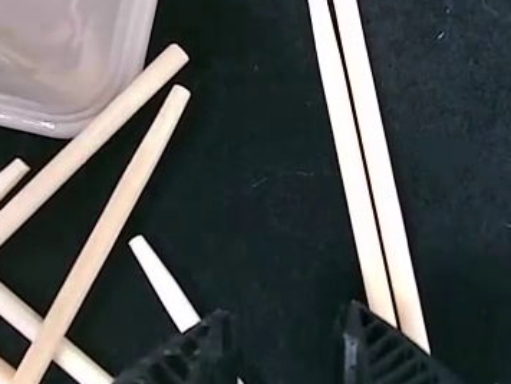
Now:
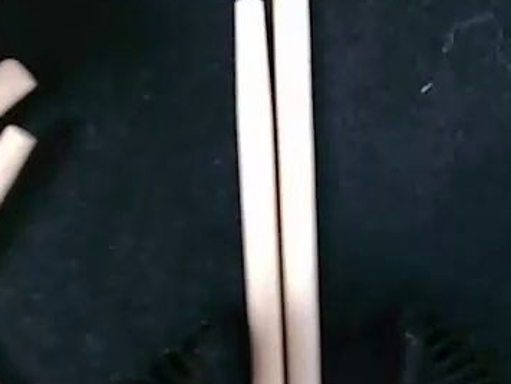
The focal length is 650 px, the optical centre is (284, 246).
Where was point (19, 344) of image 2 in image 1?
[183, 247]
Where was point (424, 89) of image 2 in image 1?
[439, 37]
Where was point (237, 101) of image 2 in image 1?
[317, 60]
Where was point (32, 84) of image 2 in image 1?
[187, 61]
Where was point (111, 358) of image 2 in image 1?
[248, 250]
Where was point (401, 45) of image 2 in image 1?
[419, 11]
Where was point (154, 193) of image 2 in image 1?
[268, 128]
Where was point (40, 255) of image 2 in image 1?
[195, 180]
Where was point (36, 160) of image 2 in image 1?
[189, 116]
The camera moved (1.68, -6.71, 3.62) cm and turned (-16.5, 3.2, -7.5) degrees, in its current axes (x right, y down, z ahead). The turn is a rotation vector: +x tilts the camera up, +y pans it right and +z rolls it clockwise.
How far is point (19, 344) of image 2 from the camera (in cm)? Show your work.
In image 1: (183, 247)
Lens distortion: small
Corrected for the turn = (183, 247) rotated by (16.5, -3.2, 7.5) degrees = (153, 37)
Shift in y = 37 - 344 = -307 px
Pixels from centre = 37 - 246 = -209 px
Depth = (focal length * move down - pixels from centre * move ahead) / shift = (650 * (-6.71) - (-209) * 3.62) / (-307) = (-4361.5 - (-756.58)) / (-307) = -3604.92 / (-307) = 11.7 cm
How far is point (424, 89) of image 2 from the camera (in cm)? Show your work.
In image 1: (439, 37)
Lens distortion: small
Corrected for the turn = (439, 37) rotated by (16.5, -3.2, 7.5) degrees = (463, -168)
Shift in y = -168 - 89 = -257 px
Pixels from centre = -168 - 246 = -414 px
Depth = (focal length * move down - pixels from centre * move ahead) / shift = (650 * (-6.71) - (-414) * 3.62) / (-257) = (-4361.5 - (-1498.68)) / (-257) = -2862.82 / (-257) = 11.1 cm
